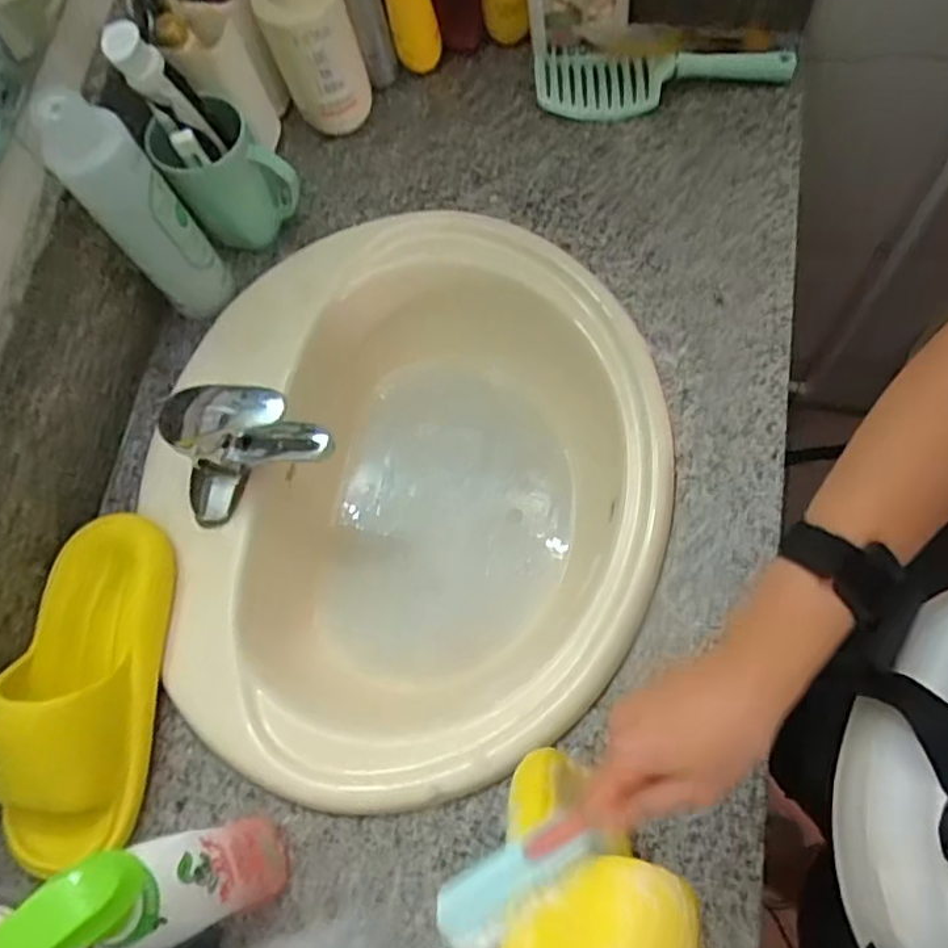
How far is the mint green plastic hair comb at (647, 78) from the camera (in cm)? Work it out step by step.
Opposite edges: (535, 81), (792, 79)
Actual size ≈ 25.4 cm
Size in the image = sqrt((792 - 535)^2 + (81 - 79)^2) = 257 px
Focal length ≈ 740 px
Depth = focal length * actual size / size in the image = 740 * 25.4 / 257 = 73.1 cm
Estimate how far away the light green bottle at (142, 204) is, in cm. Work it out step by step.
Opposite edges: (38, 95), (226, 301)
Actual size ≈ 23.1 cm
Size in the image = sqrt((226 - 38)^2 + (301 - 95)^2) = 279 px
Depth = focal length * actual size / size in the image = 740 * 23.1 / 279 = 61.3 cm
